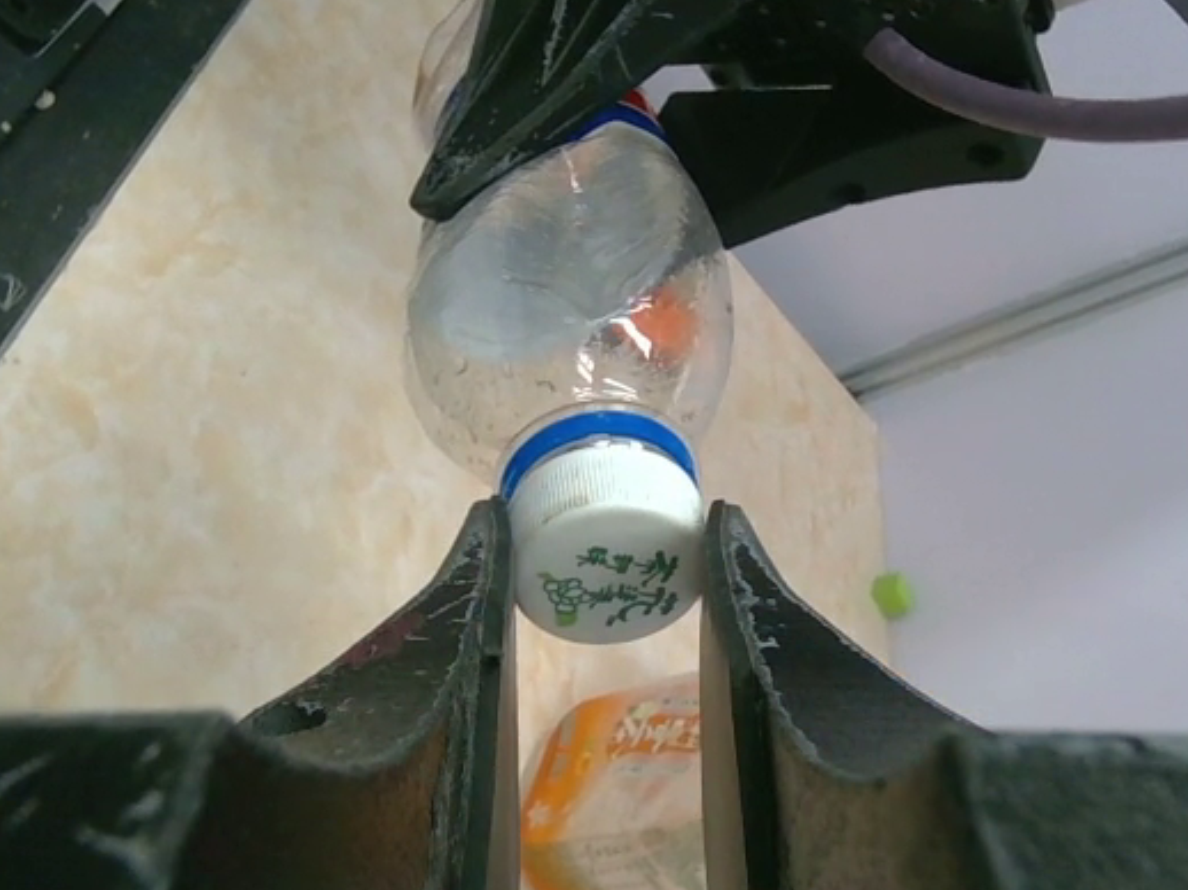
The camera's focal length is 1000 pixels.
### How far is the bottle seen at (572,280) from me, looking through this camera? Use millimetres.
The depth is 177 mm.

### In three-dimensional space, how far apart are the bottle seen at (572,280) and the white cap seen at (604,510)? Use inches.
~2.3 in

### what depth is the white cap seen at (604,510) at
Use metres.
It's roughly 0.132 m from the lens.

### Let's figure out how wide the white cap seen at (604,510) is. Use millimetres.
25 mm, roughly.

